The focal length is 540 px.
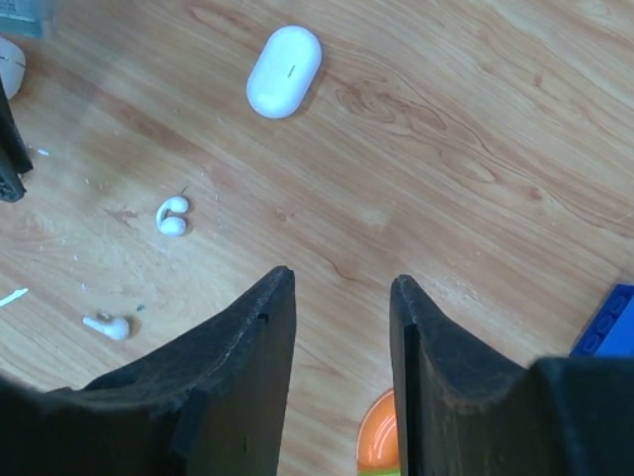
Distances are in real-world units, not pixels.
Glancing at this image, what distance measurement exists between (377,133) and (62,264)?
0.24 meters

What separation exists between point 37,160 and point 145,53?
10.9cm

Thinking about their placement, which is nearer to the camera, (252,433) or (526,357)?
(252,433)

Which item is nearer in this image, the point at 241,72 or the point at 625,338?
the point at 625,338

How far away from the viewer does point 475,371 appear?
77 millimetres

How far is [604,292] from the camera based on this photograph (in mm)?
369

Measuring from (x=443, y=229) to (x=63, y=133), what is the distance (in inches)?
11.09

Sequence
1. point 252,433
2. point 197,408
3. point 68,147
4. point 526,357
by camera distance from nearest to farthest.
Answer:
1. point 197,408
2. point 252,433
3. point 526,357
4. point 68,147

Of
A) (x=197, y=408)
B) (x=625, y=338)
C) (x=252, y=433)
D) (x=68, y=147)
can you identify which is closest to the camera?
(x=197, y=408)

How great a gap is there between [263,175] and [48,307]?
176 millimetres

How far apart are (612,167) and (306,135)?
222mm

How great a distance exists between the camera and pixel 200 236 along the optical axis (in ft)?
1.28

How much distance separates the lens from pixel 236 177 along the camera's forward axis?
39.0 cm

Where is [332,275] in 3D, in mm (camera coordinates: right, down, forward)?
(12, 26, 383)

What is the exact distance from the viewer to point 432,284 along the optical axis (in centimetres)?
37.7

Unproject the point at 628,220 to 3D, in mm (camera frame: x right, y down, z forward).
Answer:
(225, -12, 369)

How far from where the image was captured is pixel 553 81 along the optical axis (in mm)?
376

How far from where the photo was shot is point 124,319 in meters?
0.39

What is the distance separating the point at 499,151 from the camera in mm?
377

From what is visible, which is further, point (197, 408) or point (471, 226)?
point (471, 226)

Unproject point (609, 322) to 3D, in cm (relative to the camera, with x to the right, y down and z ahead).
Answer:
(19.5, 5.6, 34.5)

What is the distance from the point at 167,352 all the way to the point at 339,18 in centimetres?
34.8

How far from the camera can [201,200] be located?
15.39 inches
